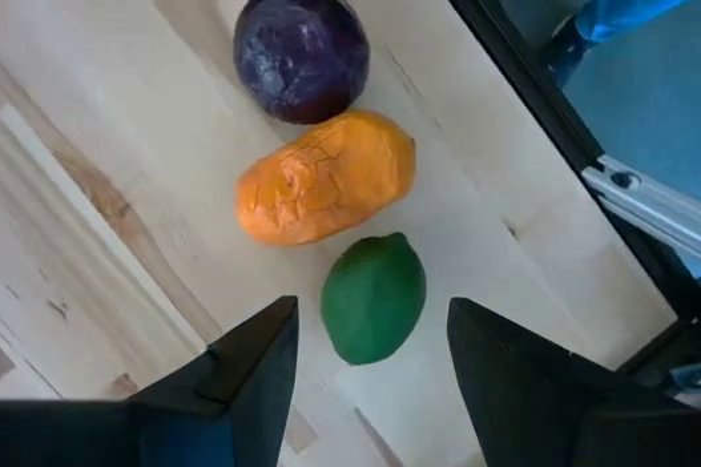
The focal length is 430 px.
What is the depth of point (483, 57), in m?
0.24
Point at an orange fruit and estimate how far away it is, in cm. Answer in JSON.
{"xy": [322, 178], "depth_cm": 18.4}
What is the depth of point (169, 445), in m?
0.04
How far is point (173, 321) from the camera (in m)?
0.24
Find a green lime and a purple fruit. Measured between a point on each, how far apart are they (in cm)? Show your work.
Green lime: pixel (371, 298), depth ≈ 19.9 cm
Purple fruit: pixel (301, 56), depth ≈ 18.3 cm
Offset in the image plane ≈ 11.0 cm
Depth offset = 19.9 − 18.3 = 1.6 cm
Straight-line distance = √(offset in the image plane² + depth offset²) = √(11.0² + 1.6²) = 11.1 cm
